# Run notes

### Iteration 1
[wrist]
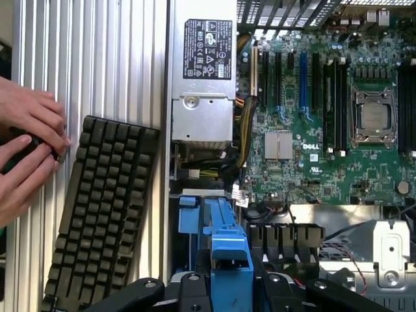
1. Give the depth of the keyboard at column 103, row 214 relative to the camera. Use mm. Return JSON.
{"result_mm": 403}
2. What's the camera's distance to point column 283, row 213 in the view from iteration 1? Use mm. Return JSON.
{"result_mm": 427}
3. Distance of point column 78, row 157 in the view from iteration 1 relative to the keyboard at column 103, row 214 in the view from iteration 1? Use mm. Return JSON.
{"result_mm": 100}

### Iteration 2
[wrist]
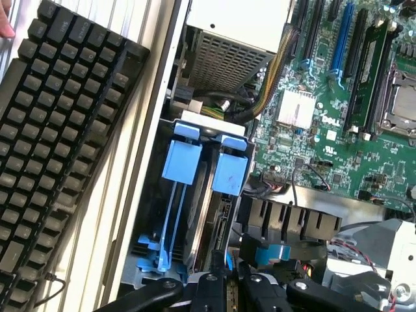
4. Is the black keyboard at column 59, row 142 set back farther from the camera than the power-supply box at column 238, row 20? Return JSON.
{"result": true}
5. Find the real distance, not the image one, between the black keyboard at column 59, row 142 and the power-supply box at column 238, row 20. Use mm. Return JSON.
{"result_mm": 226}
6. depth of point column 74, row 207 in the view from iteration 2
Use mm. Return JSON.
{"result_mm": 293}
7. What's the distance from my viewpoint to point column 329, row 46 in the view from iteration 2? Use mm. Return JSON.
{"result_mm": 336}
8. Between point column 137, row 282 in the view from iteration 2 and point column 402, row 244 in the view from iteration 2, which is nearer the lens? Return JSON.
{"result": "point column 137, row 282 in the view from iteration 2"}
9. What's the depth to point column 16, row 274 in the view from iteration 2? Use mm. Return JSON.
{"result_mm": 279}
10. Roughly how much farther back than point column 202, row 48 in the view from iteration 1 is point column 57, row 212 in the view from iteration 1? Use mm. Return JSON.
{"result_mm": 163}
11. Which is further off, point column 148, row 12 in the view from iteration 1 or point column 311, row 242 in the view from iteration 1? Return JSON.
{"result": "point column 148, row 12 in the view from iteration 1"}
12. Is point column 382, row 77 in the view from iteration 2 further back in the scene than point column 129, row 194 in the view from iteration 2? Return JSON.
{"result": true}
